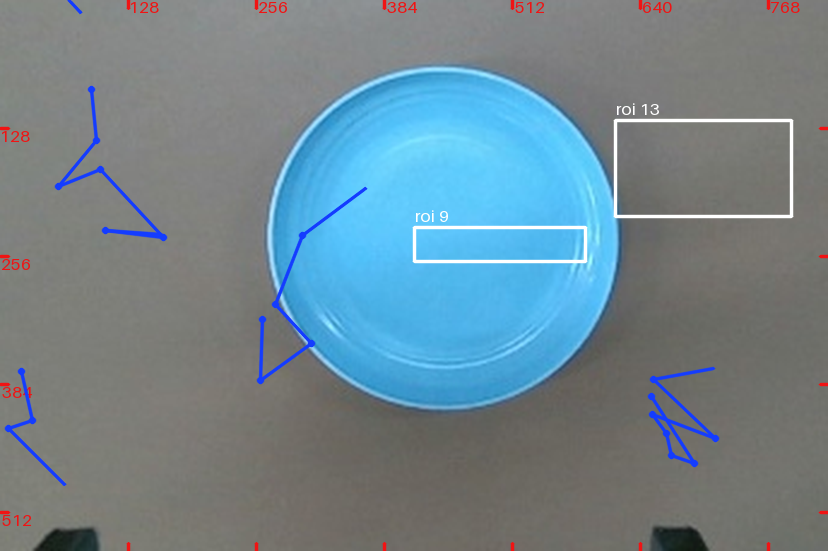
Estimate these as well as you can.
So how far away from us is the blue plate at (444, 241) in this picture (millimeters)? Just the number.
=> 546
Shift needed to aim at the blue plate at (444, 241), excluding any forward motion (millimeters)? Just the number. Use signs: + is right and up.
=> [14, 2]
